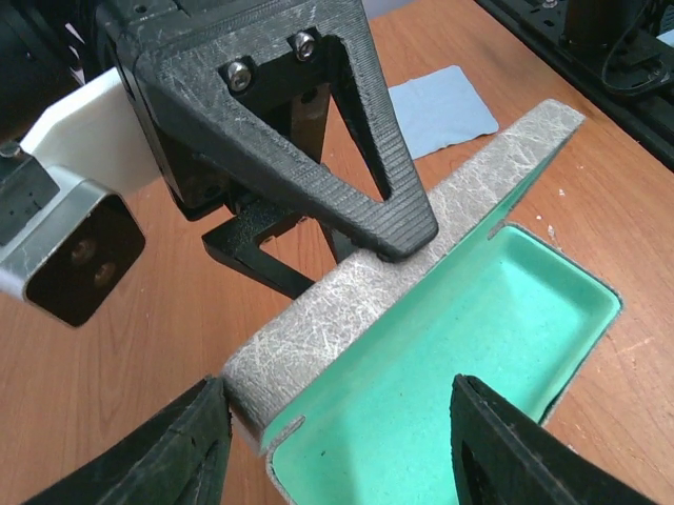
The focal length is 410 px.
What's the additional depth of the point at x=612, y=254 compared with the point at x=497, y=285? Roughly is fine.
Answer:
approx. 0.10 meters
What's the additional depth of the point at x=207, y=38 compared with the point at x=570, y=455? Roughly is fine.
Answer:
approx. 0.04 meters
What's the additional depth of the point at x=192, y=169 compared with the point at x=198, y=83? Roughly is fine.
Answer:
approx. 0.05 meters
